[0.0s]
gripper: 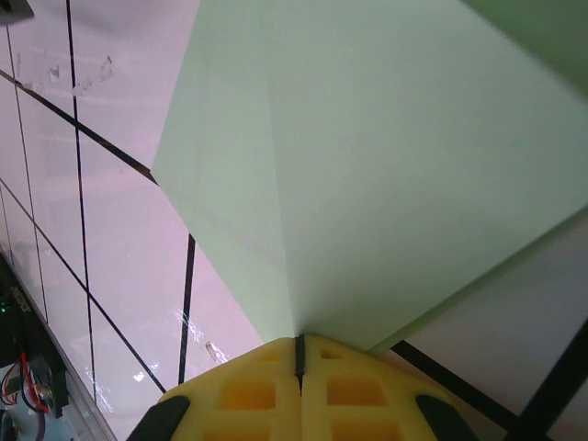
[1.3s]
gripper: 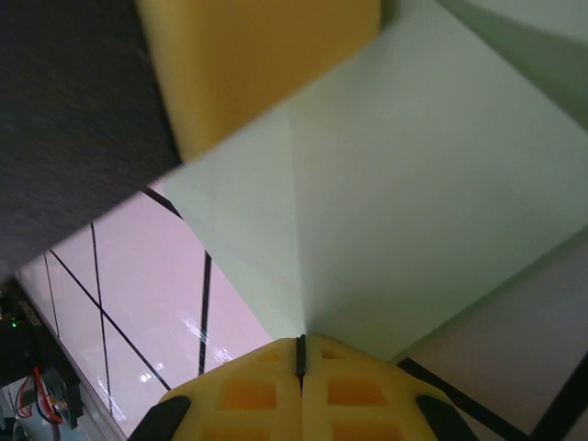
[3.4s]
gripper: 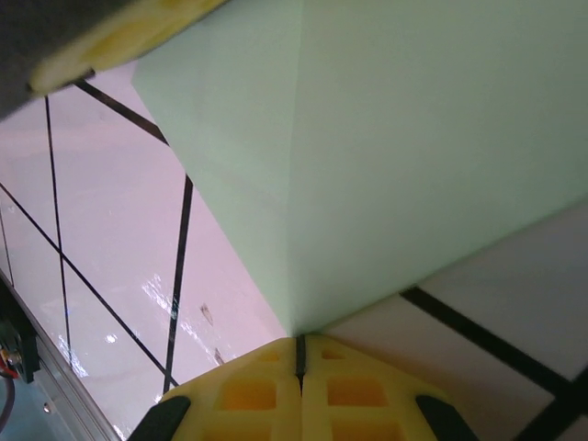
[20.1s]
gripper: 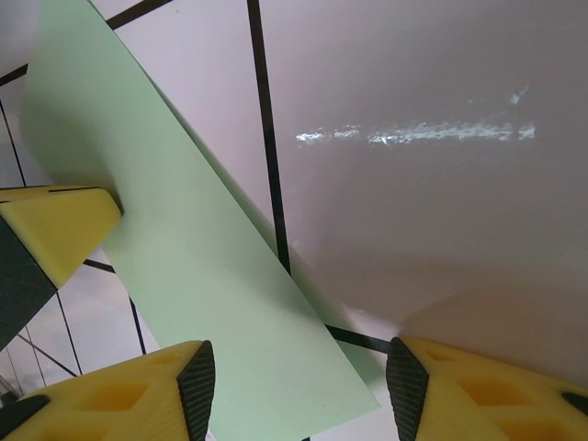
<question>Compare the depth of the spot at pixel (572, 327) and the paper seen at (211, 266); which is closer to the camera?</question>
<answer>The spot at pixel (572, 327)</answer>
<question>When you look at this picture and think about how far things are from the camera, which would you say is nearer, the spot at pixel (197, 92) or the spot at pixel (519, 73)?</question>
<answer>The spot at pixel (519, 73)</answer>
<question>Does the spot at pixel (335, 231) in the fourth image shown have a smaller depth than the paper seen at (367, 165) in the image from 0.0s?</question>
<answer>Nope</answer>
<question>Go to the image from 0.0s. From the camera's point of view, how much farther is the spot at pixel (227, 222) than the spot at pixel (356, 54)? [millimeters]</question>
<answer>38 mm</answer>
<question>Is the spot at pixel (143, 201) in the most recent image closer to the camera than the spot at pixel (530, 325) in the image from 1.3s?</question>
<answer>Nope</answer>
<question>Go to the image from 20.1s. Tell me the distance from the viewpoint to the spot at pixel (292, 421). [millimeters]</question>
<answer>126 mm</answer>
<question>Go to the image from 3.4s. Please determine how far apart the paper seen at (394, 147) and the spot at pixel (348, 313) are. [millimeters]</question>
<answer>39 mm</answer>
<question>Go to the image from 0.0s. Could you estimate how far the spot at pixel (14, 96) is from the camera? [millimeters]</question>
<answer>235 mm</answer>
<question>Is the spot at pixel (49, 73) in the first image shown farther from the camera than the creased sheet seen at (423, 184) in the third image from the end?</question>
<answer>Yep</answer>
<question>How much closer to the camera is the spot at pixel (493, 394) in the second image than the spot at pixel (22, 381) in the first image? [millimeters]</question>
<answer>271 mm</answer>
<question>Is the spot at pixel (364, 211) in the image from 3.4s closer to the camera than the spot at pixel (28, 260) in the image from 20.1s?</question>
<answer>Yep</answer>
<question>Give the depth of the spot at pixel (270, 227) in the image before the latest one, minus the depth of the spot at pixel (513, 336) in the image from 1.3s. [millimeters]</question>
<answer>26 mm</answer>
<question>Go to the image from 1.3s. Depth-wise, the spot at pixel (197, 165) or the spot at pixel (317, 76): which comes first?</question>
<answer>The spot at pixel (317, 76)</answer>
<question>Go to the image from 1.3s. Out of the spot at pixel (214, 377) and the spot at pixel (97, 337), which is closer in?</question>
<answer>The spot at pixel (214, 377)</answer>
